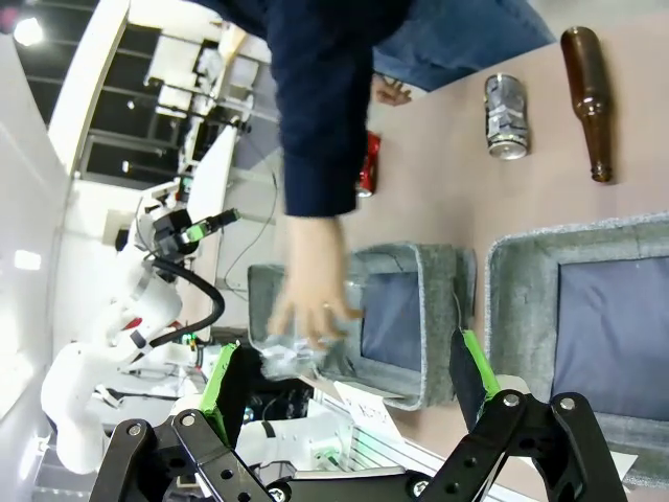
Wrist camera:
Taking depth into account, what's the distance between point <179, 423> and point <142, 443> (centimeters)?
1.3 centimeters.

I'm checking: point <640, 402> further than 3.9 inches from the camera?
Yes.

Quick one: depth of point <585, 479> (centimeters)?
6.4 centimeters.

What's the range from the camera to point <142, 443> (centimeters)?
8.9 centimeters.

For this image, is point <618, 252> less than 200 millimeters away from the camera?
No.

